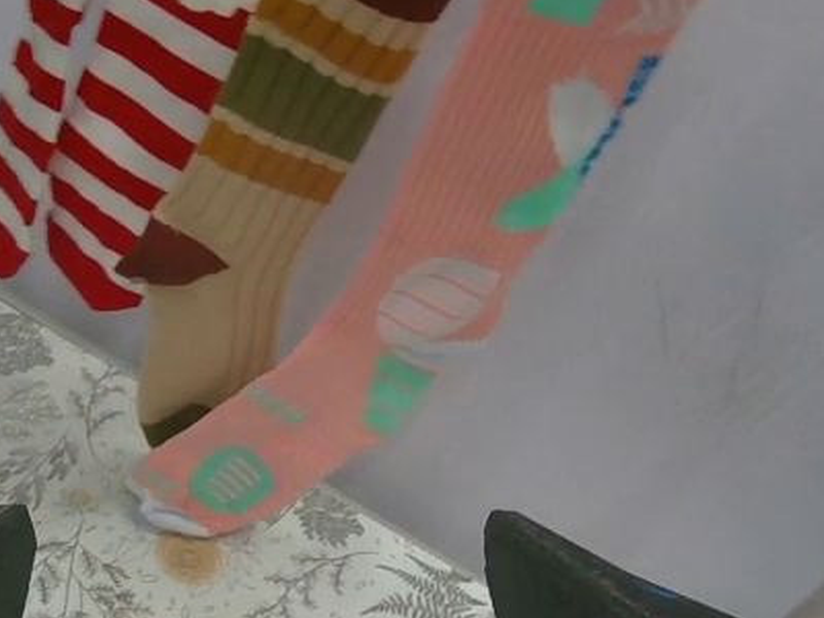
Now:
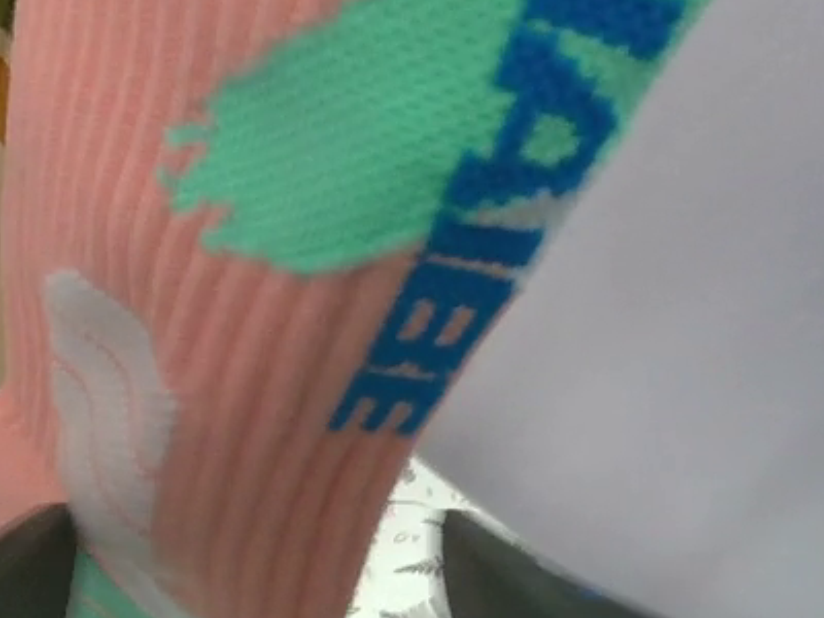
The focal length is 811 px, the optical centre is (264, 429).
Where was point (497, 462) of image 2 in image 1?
[428, 504]
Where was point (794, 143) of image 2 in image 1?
[613, 248]
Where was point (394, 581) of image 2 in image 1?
out of view
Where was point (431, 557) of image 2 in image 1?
[387, 595]
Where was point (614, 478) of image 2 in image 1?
[522, 506]
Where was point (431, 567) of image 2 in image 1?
[388, 604]
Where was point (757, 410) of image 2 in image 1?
[620, 443]
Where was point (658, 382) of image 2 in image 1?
[543, 429]
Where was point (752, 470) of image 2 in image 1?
[624, 488]
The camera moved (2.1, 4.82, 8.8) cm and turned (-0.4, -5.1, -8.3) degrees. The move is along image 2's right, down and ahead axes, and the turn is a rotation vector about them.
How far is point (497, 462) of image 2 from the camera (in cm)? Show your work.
Same point in image 1: (428, 504)
Lens distortion: small
Corrected for the turn = (428, 504) rotated by (0.4, 5.1, 8.3) degrees = (492, 529)
Shift in y = 529 - 462 = 67 px
Pixels from centre = 529 - 429 = 100 px
Depth = (focal length * move down - pixels from centre * move ahead) / shift = (811 * 4.82 - 100 * 8.8) / 67 = (3909.02 - 880) / 67 = 3029.02 / 67 = 45.2 cm
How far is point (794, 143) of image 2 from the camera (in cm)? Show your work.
Same point in image 1: (613, 248)
Lens distortion: too large to triangulate
Estimated depth ≈ 33.2 cm
